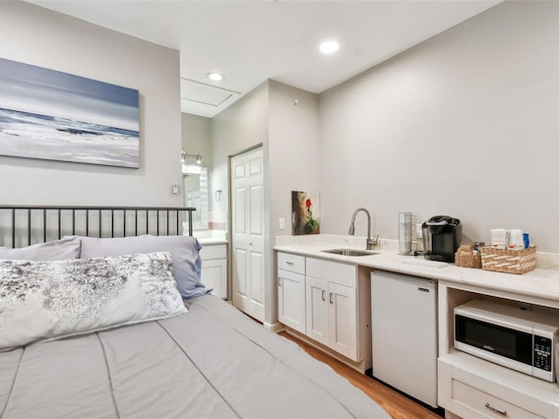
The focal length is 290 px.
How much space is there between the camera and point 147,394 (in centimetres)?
85

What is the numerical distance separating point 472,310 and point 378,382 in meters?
0.90

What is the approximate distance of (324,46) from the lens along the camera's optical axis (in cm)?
243

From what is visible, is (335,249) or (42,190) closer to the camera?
(42,190)

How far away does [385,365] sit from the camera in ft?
6.56

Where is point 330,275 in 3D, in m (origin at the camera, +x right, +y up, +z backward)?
(0.42, -0.55, -2.37)

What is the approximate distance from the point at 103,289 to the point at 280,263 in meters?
1.83

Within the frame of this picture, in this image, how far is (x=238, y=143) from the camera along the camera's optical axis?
354 cm

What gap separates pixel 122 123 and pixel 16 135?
0.61 m

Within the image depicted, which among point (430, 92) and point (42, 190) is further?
point (430, 92)

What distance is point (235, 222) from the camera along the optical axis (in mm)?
3735

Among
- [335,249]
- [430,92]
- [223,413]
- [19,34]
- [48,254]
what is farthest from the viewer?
[335,249]

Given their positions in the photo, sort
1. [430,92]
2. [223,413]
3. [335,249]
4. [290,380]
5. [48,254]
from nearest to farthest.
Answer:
[223,413] → [290,380] → [48,254] → [430,92] → [335,249]

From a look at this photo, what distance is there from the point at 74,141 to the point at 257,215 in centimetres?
182

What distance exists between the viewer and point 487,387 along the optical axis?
1.46m

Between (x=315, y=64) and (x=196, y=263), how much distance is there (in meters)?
2.11

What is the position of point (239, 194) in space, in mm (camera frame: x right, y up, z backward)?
(-503, 194, -3646)

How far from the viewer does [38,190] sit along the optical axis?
190 cm

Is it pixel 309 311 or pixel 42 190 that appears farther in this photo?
pixel 309 311

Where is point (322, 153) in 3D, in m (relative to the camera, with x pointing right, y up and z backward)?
(0.50, 0.64, -3.32)

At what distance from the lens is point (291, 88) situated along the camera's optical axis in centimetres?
319

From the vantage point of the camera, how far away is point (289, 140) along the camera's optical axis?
314 centimetres

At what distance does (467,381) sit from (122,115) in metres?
2.80
